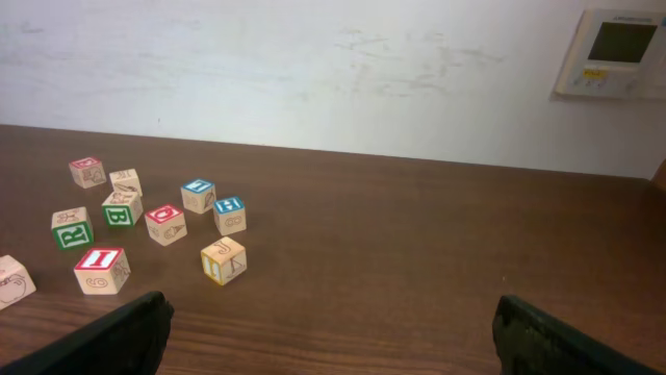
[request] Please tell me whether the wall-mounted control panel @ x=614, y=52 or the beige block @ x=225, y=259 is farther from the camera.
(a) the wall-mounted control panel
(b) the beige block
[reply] a
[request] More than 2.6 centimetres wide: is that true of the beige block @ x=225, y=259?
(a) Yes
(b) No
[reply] a
